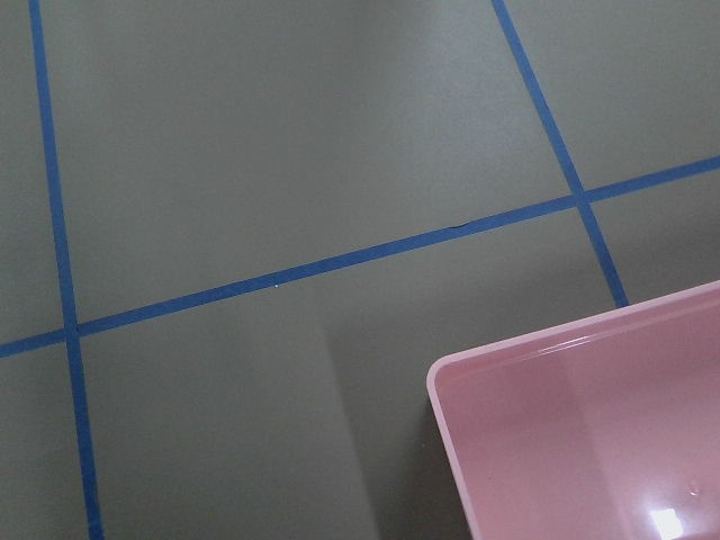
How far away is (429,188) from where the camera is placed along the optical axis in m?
0.42

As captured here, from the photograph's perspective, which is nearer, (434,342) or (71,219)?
(434,342)

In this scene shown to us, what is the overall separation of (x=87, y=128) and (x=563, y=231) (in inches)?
15.74

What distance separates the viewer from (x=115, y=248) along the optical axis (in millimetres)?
415

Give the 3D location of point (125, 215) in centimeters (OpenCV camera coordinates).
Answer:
(-18.9, -4.6, 42.1)

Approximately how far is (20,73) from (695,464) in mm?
619

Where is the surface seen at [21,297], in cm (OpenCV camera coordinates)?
(-26.5, 2.0, 40.9)

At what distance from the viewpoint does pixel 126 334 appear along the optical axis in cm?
39.8

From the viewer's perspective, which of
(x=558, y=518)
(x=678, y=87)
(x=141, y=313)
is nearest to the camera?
(x=558, y=518)

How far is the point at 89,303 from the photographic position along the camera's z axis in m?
0.41

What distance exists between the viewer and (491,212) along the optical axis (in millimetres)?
409

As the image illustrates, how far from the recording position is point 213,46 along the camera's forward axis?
456 millimetres

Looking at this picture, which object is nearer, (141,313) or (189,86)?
(141,313)

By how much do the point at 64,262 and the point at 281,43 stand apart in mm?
257

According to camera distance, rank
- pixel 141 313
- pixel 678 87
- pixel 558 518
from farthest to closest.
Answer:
pixel 678 87
pixel 141 313
pixel 558 518

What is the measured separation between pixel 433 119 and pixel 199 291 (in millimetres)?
234

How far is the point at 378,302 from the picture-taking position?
1.299 feet

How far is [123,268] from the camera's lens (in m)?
0.41

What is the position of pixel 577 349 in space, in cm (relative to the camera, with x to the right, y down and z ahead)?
(15.7, 5.6, 37.7)

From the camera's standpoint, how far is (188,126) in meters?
0.44

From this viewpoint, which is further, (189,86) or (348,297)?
(189,86)

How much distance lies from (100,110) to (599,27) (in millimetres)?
431

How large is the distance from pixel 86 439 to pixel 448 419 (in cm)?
26.4
